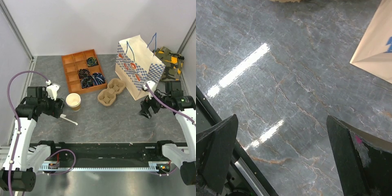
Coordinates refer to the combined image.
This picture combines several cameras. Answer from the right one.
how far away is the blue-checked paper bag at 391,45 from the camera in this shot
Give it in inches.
7.8 inches

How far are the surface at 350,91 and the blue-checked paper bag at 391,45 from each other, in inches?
5.1 inches

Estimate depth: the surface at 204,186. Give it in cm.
8.5 centimeters

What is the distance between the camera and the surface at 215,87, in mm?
325 millimeters

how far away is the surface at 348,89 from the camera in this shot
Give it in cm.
31.6 centimeters

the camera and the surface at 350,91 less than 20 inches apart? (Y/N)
Y

